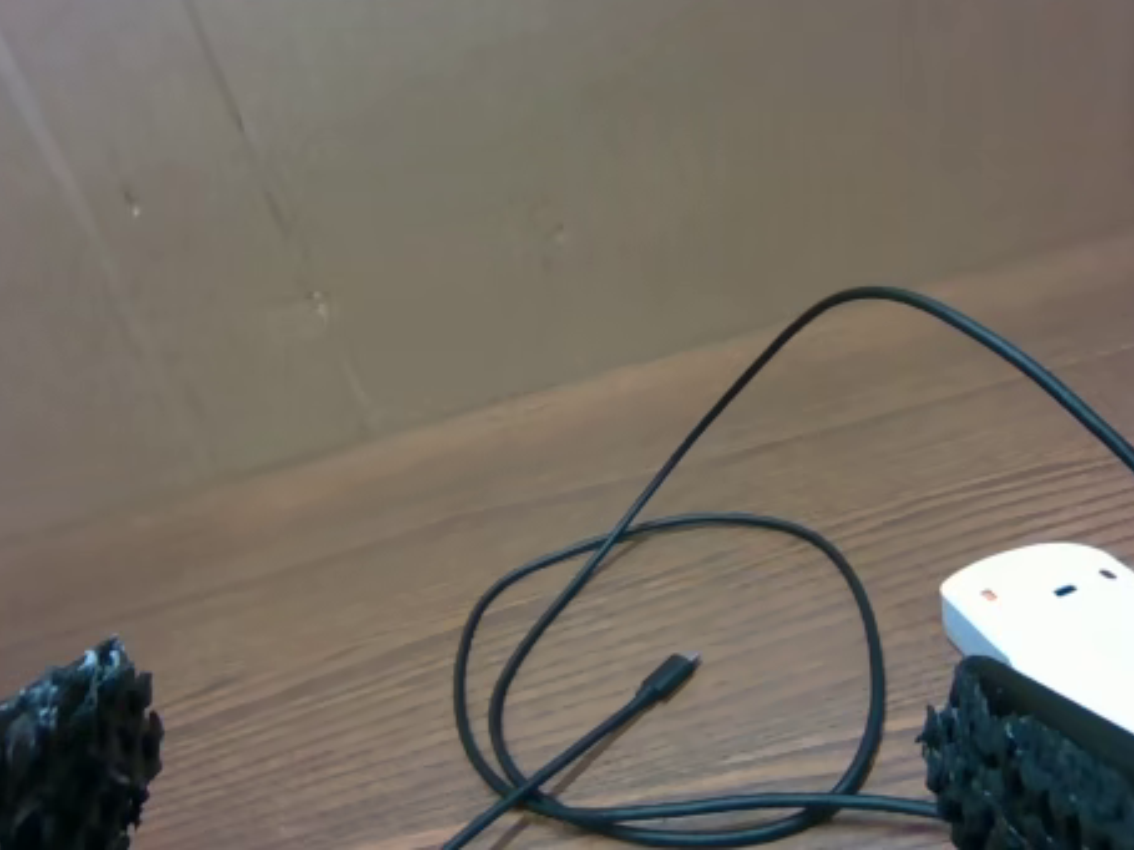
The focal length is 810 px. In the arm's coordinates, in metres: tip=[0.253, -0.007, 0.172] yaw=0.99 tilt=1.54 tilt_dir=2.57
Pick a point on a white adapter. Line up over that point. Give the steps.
White adapter: pixel (1048, 609)
Going straight down, the gripper lands: below the image
Error right in the image ~ 0.132 m
Error up in the image ~ 0.154 m
Image right, in the arm's axes = (cos(yaw), sin(yaw)) = (cos(0.99), sin(0.99)) = (0.549, 0.836)
Image up, in the arm's axes = (-sin(yaw), cos(yaw)) = (-0.836, 0.549)
Move = error right * image right + error up * image up = 0.132 * (0.549, 0.836) + 0.154 * (-0.836, 0.549) = (-0.056, 0.195) m
Goal = tip + move = (0.253, -0.007) + (-0.056, 0.195) = (0.197, 0.188) m
Length of the move = sqrt((-0.056)**2 + 0.195**2) = 0.203 m
Lined up to begin with (within 0.02 m)? 0.203 >= 0.02, so no
